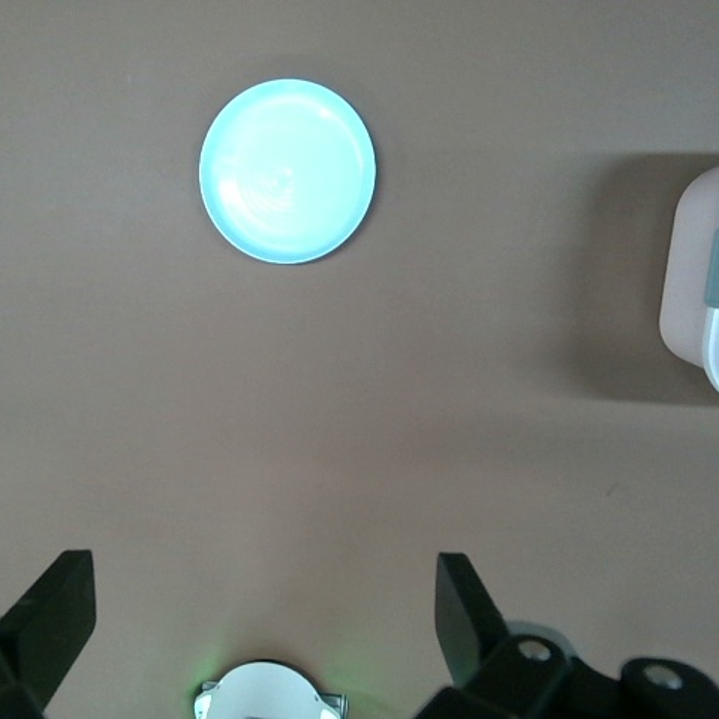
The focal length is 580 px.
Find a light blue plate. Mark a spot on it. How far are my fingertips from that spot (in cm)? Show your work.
Where the fingertips would meet: at (264, 585), depth ≈ 16.4 cm
Light blue plate: at (288, 161), depth ≈ 61.2 cm
Ahead = object depth − fingertip depth = 61.2 − 16.4 = 44.8 cm
Right of the fingertips ≈ -0.3 cm
Down from the fingertips ≈ -27.9 cm
Straight-line distance = √(ahead² + right² + down²) = √(44.8² + (-0.3)² + (-27.9)²) = 52.8 cm
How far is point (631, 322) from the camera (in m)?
0.616
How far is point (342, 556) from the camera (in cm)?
69.9
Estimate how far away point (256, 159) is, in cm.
61.5
